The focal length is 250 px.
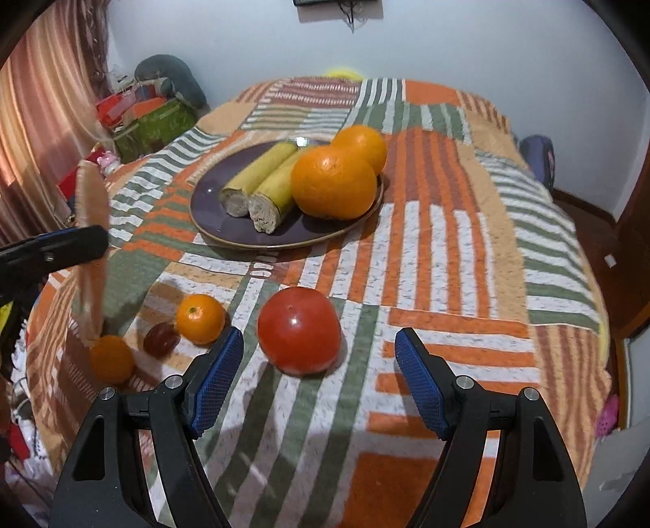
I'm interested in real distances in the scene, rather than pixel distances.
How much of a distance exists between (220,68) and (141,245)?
1.468 metres

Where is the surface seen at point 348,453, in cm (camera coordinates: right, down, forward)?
(1.7, 9.9, 10.8)

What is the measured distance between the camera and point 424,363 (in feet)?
0.276

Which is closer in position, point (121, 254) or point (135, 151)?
point (121, 254)

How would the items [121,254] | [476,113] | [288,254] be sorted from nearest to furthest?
1. [288,254]
2. [121,254]
3. [476,113]

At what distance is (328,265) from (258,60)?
1.431 metres

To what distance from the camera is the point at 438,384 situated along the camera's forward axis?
7.1cm

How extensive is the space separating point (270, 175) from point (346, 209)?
0.080 metres

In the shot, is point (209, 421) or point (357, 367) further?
point (357, 367)

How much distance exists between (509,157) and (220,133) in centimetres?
51.4

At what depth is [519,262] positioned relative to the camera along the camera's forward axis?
0.535 feet

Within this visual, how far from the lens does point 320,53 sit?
0.911 meters

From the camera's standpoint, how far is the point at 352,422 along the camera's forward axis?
119mm

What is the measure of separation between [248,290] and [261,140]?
0.982ft

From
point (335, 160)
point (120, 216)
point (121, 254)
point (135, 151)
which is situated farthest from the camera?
point (135, 151)

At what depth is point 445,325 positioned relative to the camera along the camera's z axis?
149 millimetres

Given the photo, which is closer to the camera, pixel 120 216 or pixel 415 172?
pixel 415 172

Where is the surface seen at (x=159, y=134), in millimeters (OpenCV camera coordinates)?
(-922, -789, 1096)

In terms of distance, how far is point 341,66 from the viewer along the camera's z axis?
3.118ft

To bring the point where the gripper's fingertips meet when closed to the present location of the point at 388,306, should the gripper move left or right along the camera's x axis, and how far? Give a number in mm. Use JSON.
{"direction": "right", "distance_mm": 47}

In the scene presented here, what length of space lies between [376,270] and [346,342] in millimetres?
60

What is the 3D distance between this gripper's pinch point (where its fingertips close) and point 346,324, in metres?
0.035

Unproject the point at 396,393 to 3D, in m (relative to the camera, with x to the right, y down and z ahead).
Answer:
(0.044, 0.069, 0.124)

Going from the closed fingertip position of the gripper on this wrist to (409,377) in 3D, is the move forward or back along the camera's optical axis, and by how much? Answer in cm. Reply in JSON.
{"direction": "back", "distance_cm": 3.6}

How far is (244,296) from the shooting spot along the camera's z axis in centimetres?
17.4

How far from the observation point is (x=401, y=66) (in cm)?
86.5

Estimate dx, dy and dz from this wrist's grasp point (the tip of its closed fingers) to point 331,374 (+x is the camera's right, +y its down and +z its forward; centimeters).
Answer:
(0.7, 2.4, 0.8)
